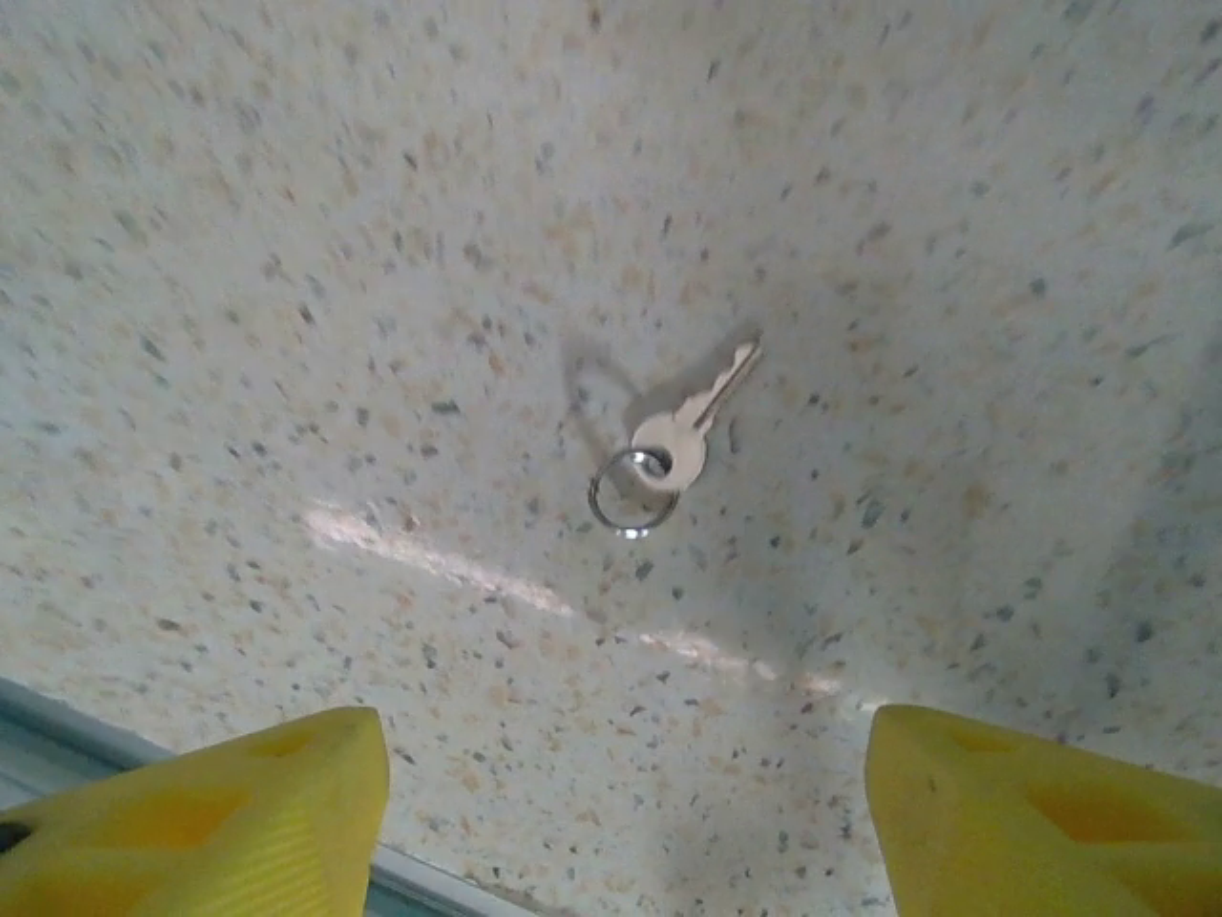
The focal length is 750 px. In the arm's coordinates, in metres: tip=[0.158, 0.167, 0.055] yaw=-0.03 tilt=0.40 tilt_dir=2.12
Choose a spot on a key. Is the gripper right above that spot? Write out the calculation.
Key: pixel (676, 434)
Going straight down, the gripper lands at: (679, 621)
Error right in the picture: about 0.000 m
Error up in the picture: about 0.035 m
Picture right, in the arm's axes = (cos(yaw), sin(yaw)) = (cos(-0.03), sin(-0.03)) = (1.000, -0.030)
Picture up, in the arm's axes = (-sin(yaw), cos(yaw)) = (0.030, 1.000)
Move = error right * picture right + error up * picture up = 0.000 * (1.000, -0.030) + 0.035 * (0.030, 1.000) = (0.001, 0.035) m
New position = tip + move = (0.158, 0.167) + (0.001, 0.035) = (0.159, 0.202) m
Length of the move = sqrt(0.001^2 + 0.035^2) = 0.035 m
Lined up (within 0.02 m)? 0.035 >= 0.02, so no
